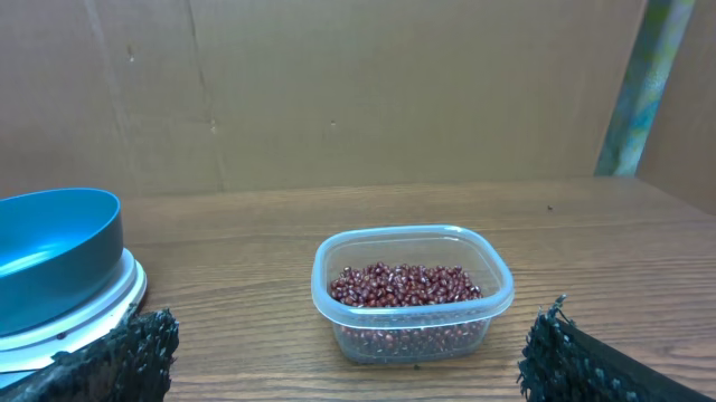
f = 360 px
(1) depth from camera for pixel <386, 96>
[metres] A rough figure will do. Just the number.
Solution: 0.57
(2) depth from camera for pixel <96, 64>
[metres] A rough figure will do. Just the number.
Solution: 0.53
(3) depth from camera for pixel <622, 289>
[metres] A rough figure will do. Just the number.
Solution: 0.37
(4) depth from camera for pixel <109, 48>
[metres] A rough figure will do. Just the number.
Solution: 0.52
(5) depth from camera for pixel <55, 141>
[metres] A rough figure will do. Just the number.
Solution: 0.58
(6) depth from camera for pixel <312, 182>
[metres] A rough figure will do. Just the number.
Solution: 0.63
